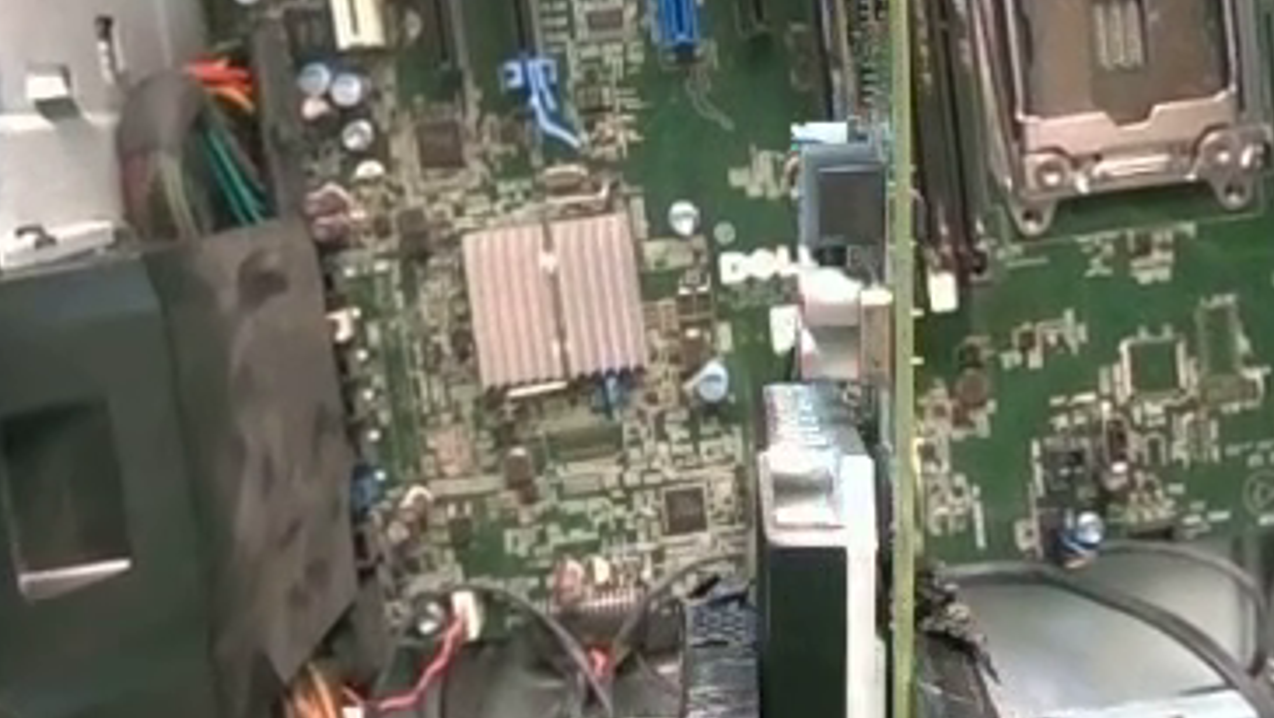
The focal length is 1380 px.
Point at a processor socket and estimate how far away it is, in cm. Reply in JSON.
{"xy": [1107, 5], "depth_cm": 36.6}
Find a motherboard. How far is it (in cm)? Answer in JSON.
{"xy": [547, 68], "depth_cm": 35.7}
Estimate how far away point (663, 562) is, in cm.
37.7
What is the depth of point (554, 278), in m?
0.364
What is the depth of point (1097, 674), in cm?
39.4
